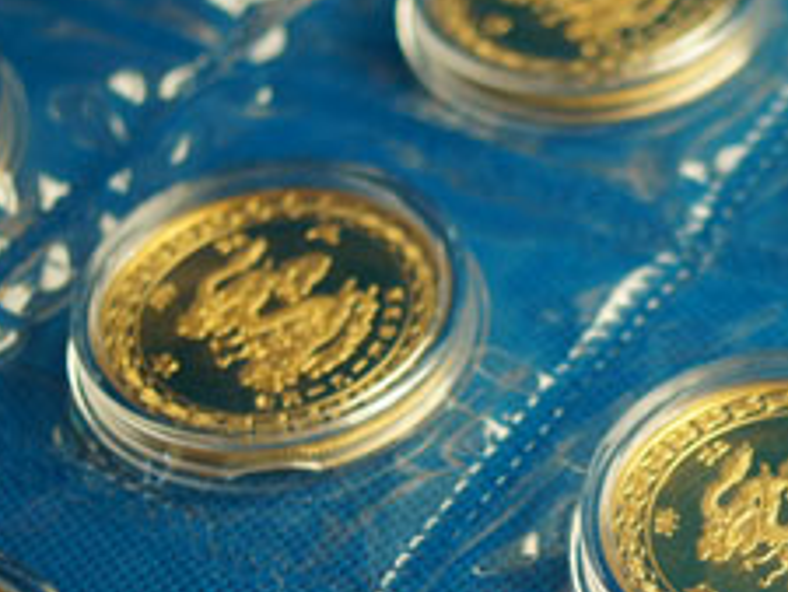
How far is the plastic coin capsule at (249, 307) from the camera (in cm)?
31.3
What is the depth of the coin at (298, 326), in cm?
31.3
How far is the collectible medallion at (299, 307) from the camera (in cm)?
31.3
